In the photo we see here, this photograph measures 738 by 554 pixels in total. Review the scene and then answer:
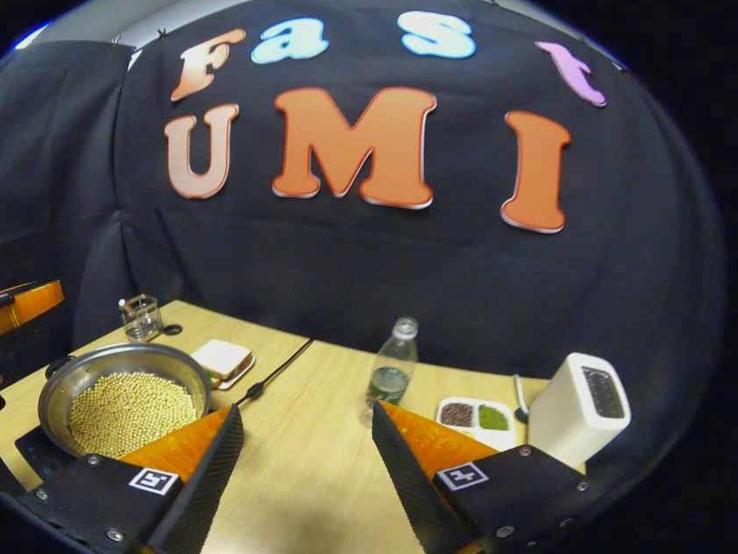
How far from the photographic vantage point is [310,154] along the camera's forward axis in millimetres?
555

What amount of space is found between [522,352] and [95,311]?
1361 mm

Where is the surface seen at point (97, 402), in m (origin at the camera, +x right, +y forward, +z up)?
(-0.363, 0.215, -0.204)

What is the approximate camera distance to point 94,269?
2.031 ft

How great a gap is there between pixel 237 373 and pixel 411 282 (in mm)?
425

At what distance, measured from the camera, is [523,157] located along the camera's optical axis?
0.481 metres

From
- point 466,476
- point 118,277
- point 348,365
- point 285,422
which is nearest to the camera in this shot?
point 466,476

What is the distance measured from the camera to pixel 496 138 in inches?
18.90

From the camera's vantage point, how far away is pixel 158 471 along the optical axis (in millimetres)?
52

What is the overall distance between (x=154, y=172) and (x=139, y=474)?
3.070ft

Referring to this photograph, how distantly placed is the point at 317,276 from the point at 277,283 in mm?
117

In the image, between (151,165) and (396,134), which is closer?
(396,134)

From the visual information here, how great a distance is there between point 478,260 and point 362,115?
41.6 cm

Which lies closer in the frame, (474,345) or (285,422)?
(285,422)

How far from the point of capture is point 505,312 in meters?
0.611

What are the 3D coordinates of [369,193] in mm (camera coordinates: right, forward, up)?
(6, 570, 197)

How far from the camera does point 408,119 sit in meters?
0.493

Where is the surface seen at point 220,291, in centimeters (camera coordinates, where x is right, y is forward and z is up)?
(-43.2, 74.7, -4.9)

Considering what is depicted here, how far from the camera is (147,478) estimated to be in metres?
0.045

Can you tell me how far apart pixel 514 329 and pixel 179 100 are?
1.150 meters

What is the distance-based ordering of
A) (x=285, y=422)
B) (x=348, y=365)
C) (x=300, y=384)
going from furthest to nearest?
(x=348, y=365), (x=300, y=384), (x=285, y=422)

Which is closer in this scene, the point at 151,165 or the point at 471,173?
the point at 471,173

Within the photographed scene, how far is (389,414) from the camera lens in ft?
0.445
